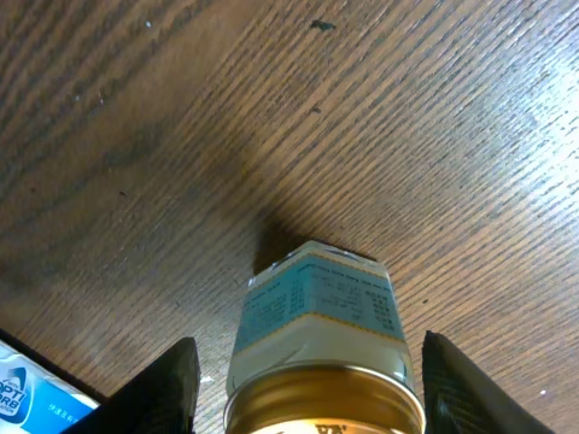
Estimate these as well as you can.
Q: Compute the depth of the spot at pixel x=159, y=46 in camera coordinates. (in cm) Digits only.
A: 8.6
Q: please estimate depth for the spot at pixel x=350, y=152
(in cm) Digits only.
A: 9.5
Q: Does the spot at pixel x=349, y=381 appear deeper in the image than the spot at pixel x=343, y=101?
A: No.
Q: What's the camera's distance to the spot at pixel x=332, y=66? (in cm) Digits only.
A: 8.6
